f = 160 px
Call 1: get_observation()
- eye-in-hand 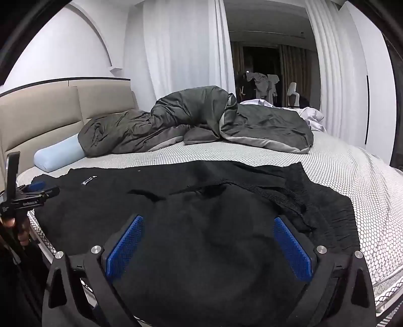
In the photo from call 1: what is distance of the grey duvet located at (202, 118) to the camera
~0.834 m
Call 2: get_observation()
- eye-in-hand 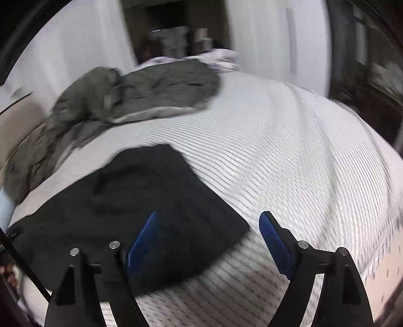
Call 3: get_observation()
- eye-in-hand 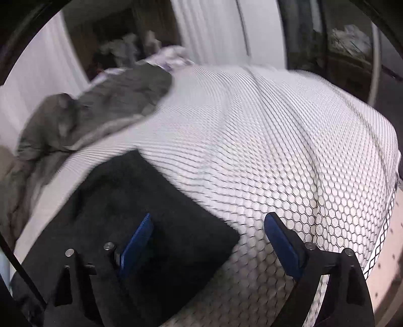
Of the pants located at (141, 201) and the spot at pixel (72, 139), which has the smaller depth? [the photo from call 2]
the pants located at (141, 201)
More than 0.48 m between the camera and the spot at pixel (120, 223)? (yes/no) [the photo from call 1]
no
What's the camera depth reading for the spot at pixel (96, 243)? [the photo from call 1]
~0.189 m
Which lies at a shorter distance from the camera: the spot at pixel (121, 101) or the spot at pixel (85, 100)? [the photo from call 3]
the spot at pixel (121, 101)
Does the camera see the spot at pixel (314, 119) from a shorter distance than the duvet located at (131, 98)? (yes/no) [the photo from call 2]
yes
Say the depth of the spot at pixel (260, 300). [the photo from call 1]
~0.104 m
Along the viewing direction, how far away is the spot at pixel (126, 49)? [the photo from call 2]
~1.068 m
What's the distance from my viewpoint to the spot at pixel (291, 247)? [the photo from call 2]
~0.069 m
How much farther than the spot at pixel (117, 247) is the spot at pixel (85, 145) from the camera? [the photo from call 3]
~0.355 m
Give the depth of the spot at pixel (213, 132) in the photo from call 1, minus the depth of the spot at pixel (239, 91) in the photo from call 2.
0.216 m
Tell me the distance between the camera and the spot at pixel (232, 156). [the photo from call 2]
~0.289 m
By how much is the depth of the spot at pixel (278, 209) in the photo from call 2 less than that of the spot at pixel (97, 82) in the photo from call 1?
1.031 m
